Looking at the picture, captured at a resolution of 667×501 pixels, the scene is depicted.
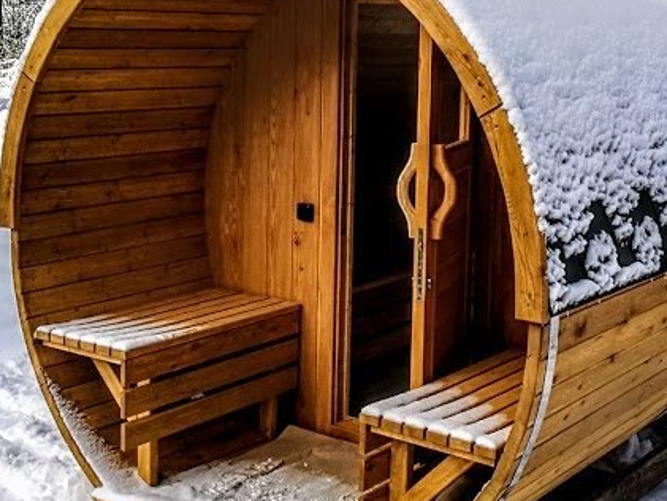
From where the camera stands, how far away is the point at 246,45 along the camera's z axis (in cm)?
479

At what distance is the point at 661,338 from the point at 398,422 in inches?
40.4

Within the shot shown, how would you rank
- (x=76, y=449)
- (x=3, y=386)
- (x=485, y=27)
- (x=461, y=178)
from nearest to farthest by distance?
1. (x=485, y=27)
2. (x=461, y=178)
3. (x=76, y=449)
4. (x=3, y=386)

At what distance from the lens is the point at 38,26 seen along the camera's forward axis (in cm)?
404

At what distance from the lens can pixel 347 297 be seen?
4.68 m

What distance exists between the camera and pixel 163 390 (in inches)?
165

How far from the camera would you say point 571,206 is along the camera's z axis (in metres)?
2.98

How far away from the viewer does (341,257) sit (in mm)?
4630

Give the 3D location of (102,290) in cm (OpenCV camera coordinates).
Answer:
(-97, 16, 467)

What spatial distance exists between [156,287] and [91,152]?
2.32 ft

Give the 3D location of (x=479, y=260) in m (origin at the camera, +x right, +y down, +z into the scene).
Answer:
(0.63, 0.04, 4.56)

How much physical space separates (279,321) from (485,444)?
1.71m

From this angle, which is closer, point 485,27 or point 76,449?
point 485,27

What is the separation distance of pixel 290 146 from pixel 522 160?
6.56ft

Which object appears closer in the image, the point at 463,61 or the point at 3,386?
the point at 463,61

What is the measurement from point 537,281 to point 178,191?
2.48 metres

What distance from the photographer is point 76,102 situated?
14.1 ft

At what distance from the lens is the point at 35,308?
14.4 feet

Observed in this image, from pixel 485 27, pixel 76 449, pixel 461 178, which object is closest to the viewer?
pixel 485 27

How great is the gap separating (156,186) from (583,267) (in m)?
2.42

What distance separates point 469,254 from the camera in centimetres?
442

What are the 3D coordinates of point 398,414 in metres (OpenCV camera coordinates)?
(0.21, 0.51, 3.37)
